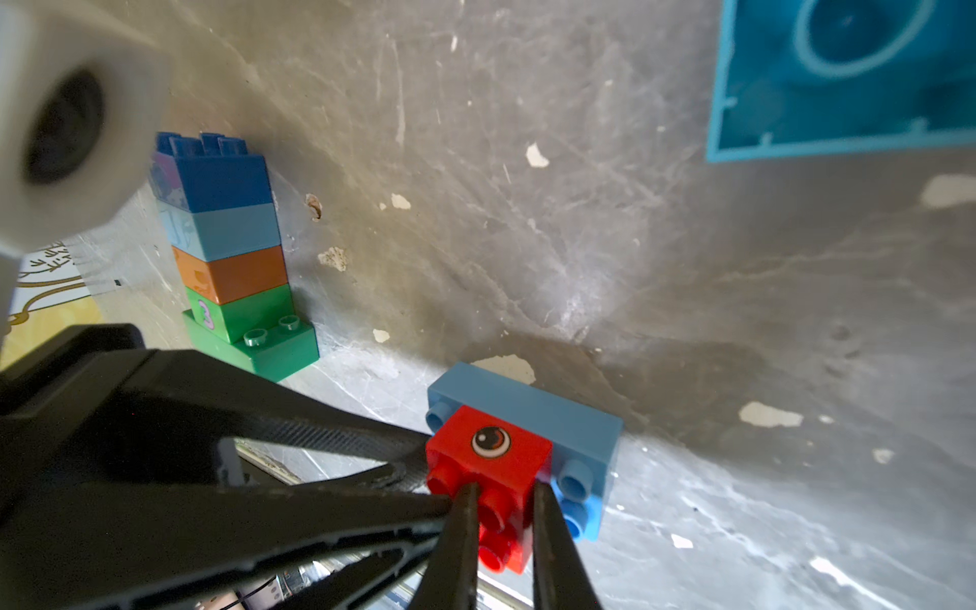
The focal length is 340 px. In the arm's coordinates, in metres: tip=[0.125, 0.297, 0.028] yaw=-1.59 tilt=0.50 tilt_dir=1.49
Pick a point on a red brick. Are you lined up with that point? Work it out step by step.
Red brick: pixel (519, 459)
Spot straight below the gripper: (500, 502)
Error right in the image ≈ 0.004 m
Error up in the image ≈ 0.015 m
Image right, in the arm's axes = (cos(yaw), sin(yaw)) = (cos(-1.59), sin(-1.59)) = (-0.019, -1.000)
Image up, in the arm's axes = (-sin(yaw), cos(yaw)) = (1.000, -0.019)
Move = error right · image right + error up · image up = 0.004 · (-0.019, -1.000) + 0.015 · (1.000, -0.019) = (0.015, -0.004) m
New position = tip + move = (0.125, 0.297) + (0.015, -0.004) = (0.140, 0.293) m
Distance to move = √(0.015² + (-0.004)²) = 0.016 m
Lined up (within 0.02 m)? 0.016 < 0.02, so yes
